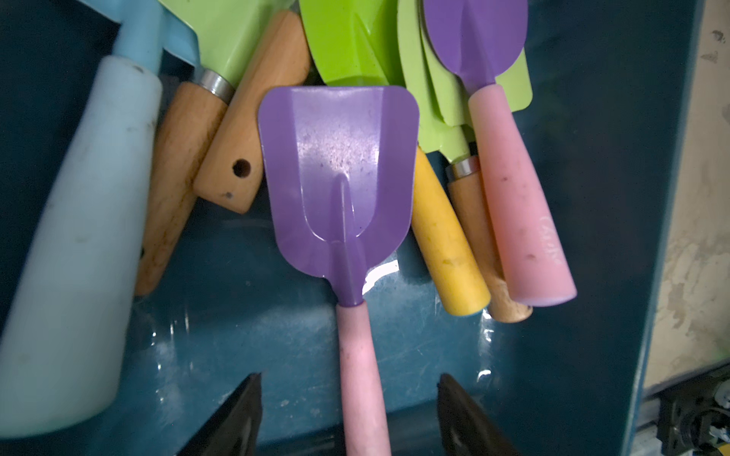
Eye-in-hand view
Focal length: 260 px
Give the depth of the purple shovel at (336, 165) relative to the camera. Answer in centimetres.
11.4 centimetres.
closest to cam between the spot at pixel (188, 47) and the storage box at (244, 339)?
The spot at pixel (188, 47).
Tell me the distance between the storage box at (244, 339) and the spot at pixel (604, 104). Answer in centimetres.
22.2 centimetres.
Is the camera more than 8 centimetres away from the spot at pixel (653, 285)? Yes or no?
Yes.
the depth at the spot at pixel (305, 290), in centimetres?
14.4 centimetres.
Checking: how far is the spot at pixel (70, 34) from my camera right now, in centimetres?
8.5 centimetres.
